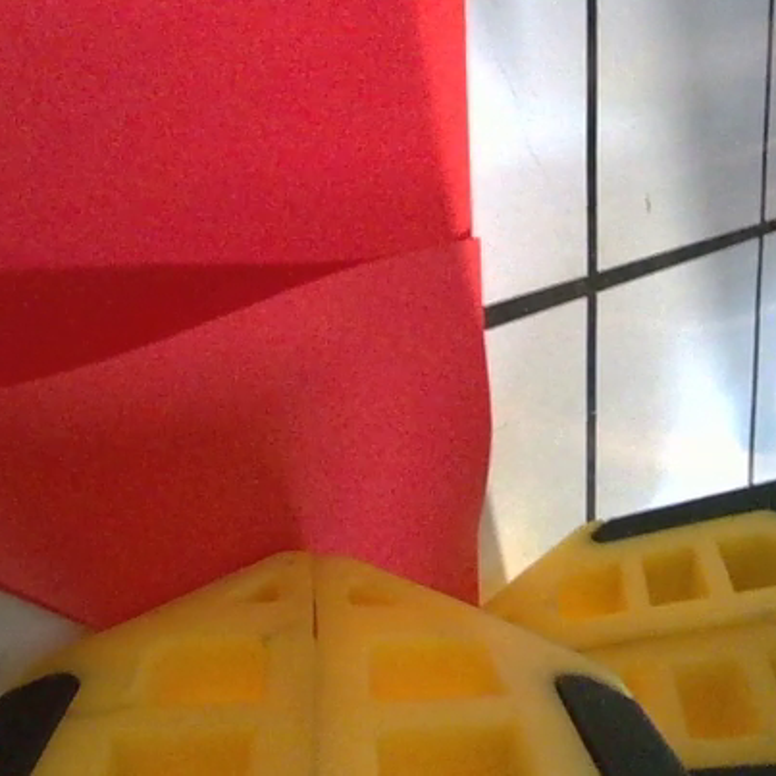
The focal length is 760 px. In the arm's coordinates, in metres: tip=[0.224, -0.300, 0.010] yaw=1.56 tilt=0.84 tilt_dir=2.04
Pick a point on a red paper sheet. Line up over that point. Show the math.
Red paper sheet: at (66, 141)
Spot straight below the gripper: (293, 590)
Gap right in the image ≈ -0.028 m
Gap up in the image ≈ 0.053 m
Image right, in the arm's axes = (cos(yaw), sin(yaw)) = (cos(1.56), sin(1.56)) = (0.011, 1.000)
Image up, in the arm's axes = (-sin(yaw), cos(yaw)) = (-1.000, 0.011)
Move = gap right · image right + gap up · image up = -0.028 · (0.011, 1.000) + 0.053 · (-1.000, 0.011) = (-0.053, -0.027) m
New position = tip + move = (0.224, -0.300) + (-0.053, -0.027) = (0.171, -0.327) m
Length of the move = √((-0.053)² + (-0.027)²) = 0.059 m
Lined up already (within 0.02 m)? 0.059 ≥ 0.02, so no
